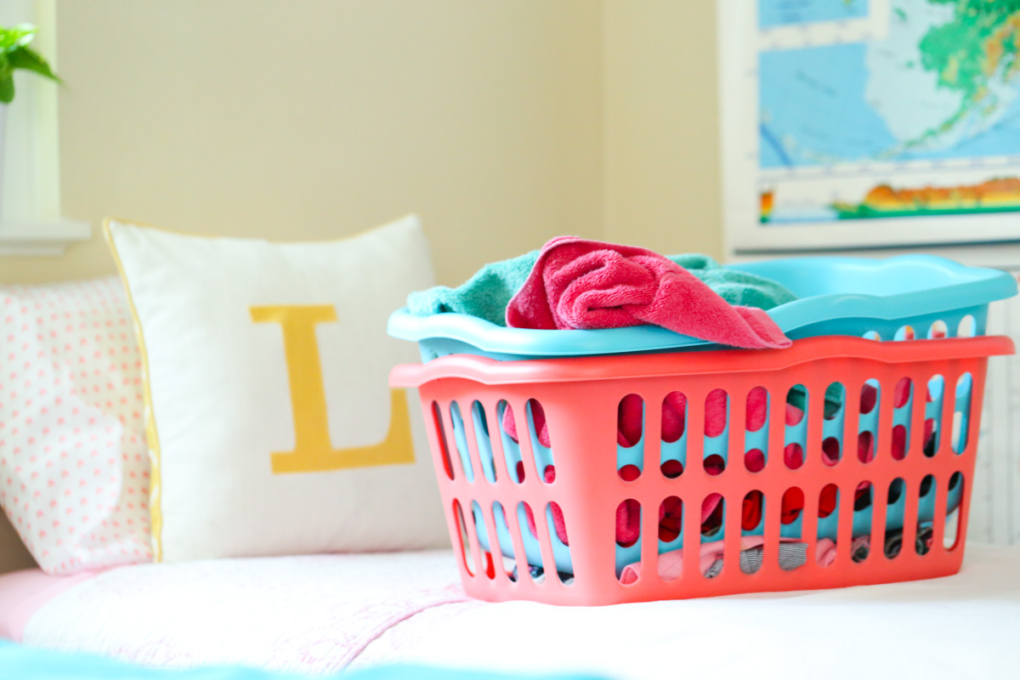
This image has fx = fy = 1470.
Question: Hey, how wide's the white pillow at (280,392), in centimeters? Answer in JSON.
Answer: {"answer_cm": 40.5}

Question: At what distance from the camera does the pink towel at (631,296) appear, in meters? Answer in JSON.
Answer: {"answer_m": 1.287}

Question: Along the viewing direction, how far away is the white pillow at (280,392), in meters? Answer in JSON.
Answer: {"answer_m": 1.779}

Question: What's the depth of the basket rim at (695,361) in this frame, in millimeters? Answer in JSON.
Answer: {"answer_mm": 1329}

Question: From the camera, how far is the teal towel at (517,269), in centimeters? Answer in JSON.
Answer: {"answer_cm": 143.0}

